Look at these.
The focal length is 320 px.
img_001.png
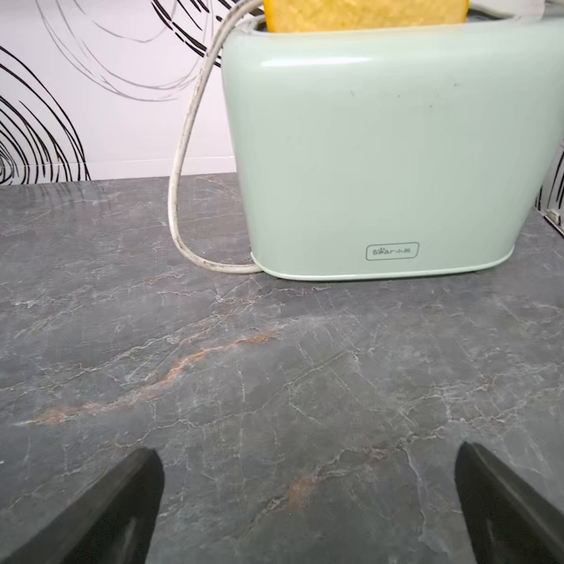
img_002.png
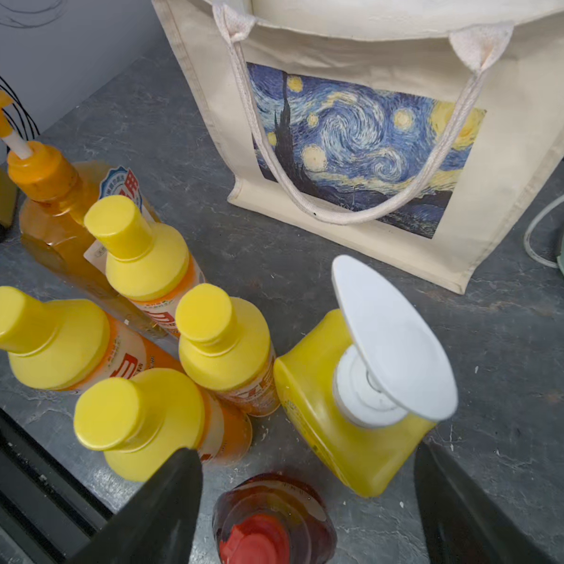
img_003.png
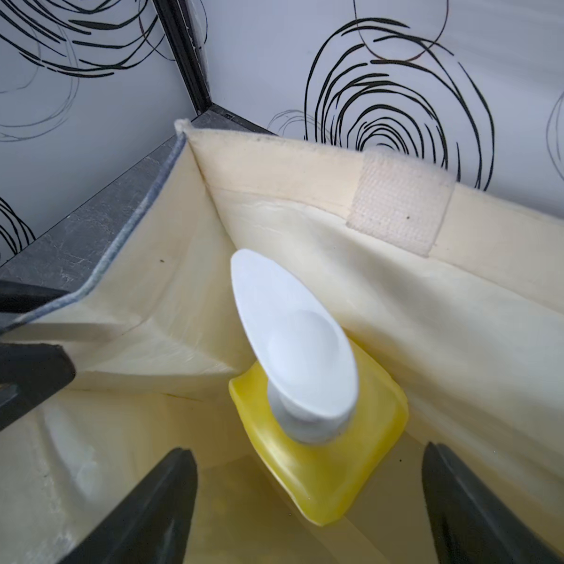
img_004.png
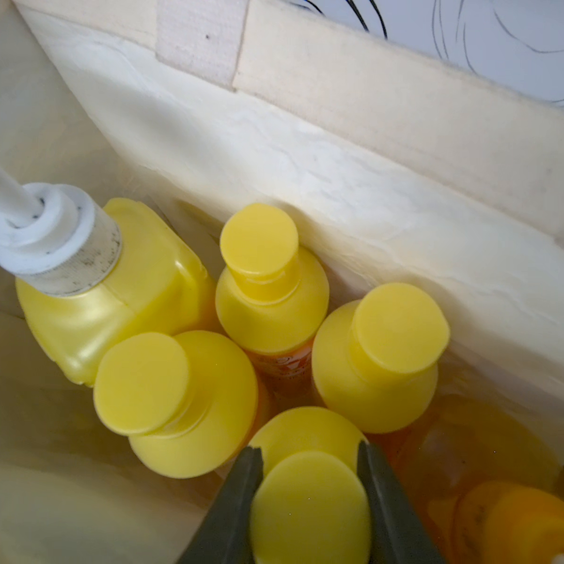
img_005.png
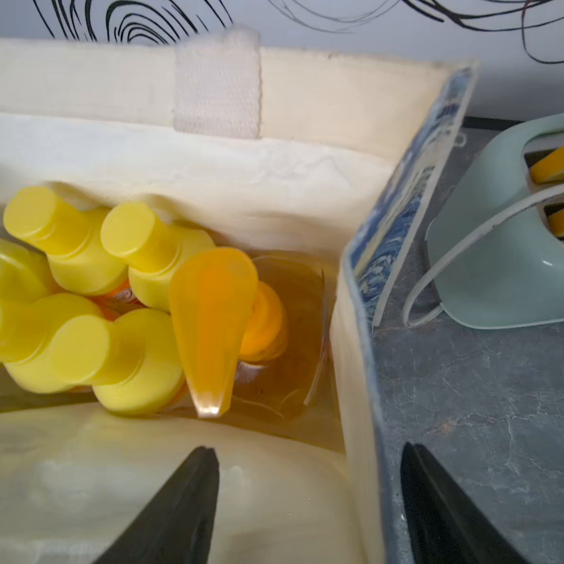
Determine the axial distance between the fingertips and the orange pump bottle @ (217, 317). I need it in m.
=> 0.027 metres
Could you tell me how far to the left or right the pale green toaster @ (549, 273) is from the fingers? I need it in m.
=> right 0.163 metres
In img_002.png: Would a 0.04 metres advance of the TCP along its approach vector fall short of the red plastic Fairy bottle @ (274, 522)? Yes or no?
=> no
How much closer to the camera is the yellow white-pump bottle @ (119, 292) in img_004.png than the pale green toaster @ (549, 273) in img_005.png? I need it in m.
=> 0.090 metres
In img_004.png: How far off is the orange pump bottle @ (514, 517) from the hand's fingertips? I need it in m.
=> 0.058 metres
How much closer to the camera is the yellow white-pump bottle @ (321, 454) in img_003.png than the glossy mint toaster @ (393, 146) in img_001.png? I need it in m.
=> 0.050 metres
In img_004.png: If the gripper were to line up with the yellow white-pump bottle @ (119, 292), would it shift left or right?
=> left
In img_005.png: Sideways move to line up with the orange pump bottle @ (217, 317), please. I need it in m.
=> left 0.031 metres
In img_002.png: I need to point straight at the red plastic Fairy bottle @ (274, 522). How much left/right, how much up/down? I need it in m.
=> left 0.018 metres, down 0.085 metres
